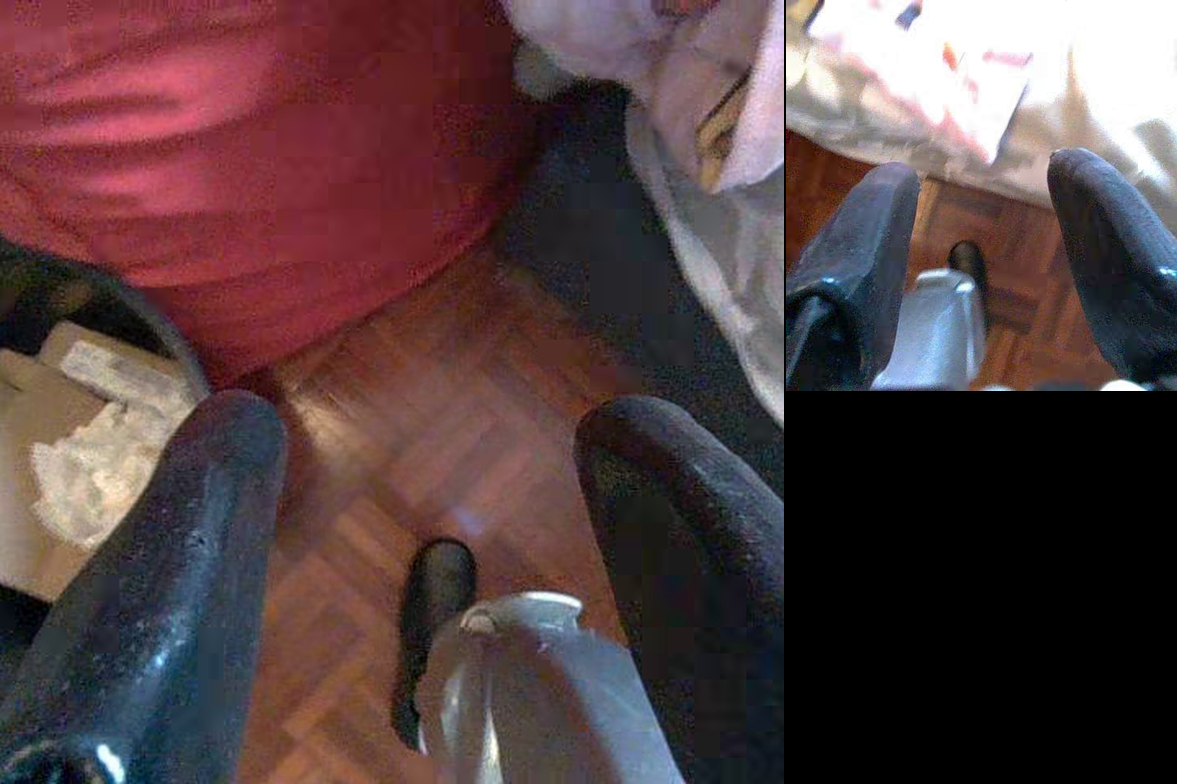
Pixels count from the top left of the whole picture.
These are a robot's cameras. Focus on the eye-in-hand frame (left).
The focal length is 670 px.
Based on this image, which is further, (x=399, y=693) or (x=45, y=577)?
(x=399, y=693)

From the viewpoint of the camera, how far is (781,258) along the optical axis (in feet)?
1.268

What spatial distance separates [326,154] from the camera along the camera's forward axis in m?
0.331

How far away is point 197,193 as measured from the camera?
0.308 meters

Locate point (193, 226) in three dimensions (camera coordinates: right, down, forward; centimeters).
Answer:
(-9.9, -8.3, 32.8)

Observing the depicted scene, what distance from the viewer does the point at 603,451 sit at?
0.316ft

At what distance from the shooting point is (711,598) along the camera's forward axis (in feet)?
0.223

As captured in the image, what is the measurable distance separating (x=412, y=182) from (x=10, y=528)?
36.8cm

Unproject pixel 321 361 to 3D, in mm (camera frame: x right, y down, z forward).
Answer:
(-74, -31, 681)

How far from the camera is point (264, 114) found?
0.292m

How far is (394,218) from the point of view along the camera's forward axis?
427 millimetres

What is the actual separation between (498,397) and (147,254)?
16.36 inches

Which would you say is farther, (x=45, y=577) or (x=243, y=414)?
(x=45, y=577)

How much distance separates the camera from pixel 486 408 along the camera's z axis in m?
0.674

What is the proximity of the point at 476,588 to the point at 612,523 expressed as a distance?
0.593 metres

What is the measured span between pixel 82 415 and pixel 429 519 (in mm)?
336

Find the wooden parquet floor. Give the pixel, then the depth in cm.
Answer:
[397, 441], 67.3 cm

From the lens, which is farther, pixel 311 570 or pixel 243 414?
pixel 311 570
